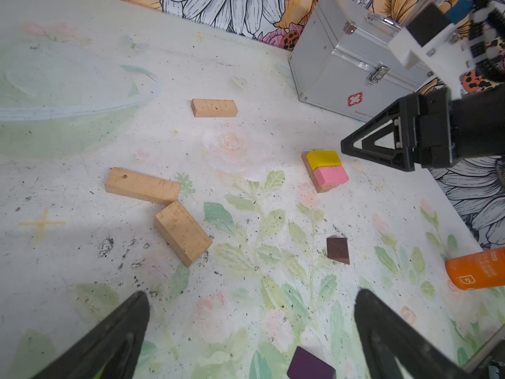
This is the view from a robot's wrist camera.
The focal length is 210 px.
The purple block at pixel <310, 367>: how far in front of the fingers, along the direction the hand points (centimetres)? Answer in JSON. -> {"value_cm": 5.5}
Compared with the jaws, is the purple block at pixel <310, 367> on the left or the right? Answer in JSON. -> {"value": "right"}
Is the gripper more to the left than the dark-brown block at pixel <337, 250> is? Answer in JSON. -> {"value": true}
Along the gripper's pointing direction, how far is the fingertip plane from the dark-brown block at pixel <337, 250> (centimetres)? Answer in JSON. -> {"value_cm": 17.6}
